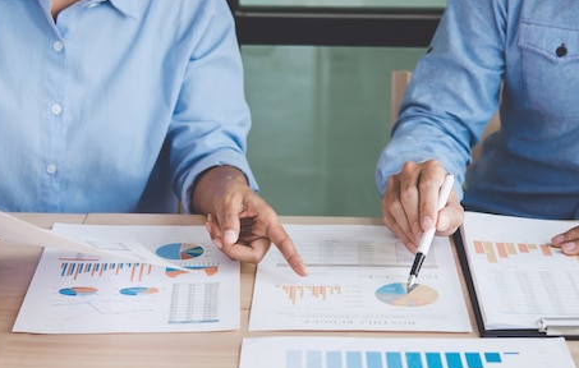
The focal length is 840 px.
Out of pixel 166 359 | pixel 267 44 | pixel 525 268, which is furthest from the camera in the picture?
pixel 267 44

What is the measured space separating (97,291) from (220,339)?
0.20 metres

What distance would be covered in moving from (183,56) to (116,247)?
0.50m

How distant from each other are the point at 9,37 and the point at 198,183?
393 millimetres

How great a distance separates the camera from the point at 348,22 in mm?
2556

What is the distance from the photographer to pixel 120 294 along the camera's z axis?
110 cm

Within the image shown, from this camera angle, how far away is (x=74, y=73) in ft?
4.79

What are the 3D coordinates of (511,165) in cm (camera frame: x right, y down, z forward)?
(45, -4, 168)

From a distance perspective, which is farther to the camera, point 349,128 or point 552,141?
point 349,128

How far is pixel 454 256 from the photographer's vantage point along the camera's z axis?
1211 millimetres

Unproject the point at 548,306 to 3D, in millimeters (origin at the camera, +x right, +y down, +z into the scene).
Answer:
(331, 156, 1063)

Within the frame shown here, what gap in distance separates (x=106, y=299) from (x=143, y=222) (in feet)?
0.84

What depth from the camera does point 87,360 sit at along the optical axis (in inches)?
38.1

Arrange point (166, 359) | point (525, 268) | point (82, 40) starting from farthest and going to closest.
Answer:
point (82, 40) → point (525, 268) → point (166, 359)

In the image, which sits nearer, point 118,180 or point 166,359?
point 166,359

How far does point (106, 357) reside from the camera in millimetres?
974

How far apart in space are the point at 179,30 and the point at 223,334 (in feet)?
2.27

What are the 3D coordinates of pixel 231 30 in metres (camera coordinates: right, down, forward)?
(-0.11, -0.29, 1.59)

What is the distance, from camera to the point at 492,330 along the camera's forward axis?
1.02 m

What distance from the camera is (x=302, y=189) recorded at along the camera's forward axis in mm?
2884

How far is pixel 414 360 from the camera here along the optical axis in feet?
3.13

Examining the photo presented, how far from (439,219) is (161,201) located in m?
0.66

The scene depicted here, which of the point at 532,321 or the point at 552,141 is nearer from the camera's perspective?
the point at 532,321
